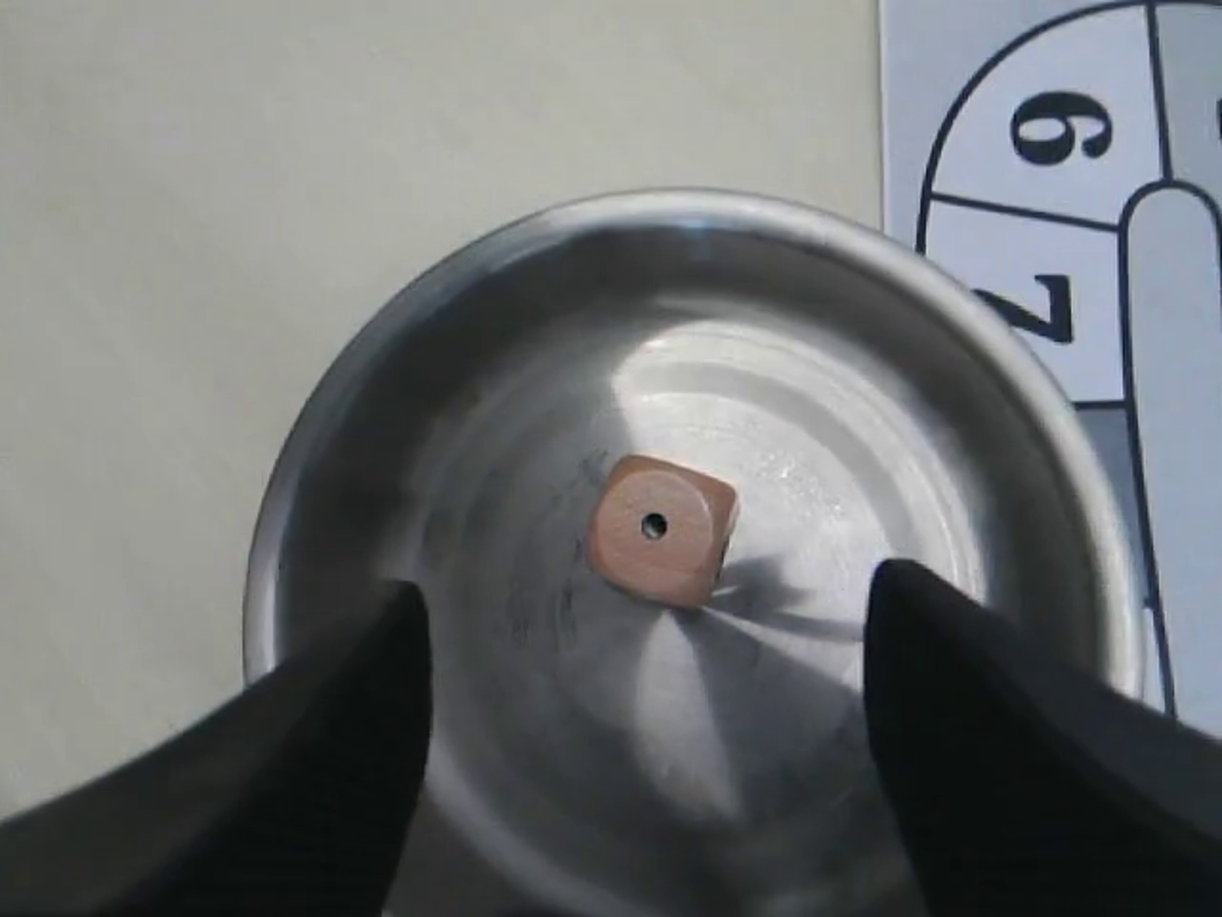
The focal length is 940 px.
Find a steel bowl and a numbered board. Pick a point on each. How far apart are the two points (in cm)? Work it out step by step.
Steel bowl: pixel (642, 759), depth ≈ 22.9 cm
Numbered board: pixel (1054, 132), depth ≈ 23.5 cm
Difference across the image ≈ 18.4 cm
Depth difference = 23.5 - 22.9 = 0.6 cm
Straight-line distance = √(difference across the image² + depth difference²) = √(18.4² + 0.6²) = 18.4 cm
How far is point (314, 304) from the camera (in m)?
0.26
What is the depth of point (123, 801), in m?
0.07
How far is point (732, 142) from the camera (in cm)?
24.8
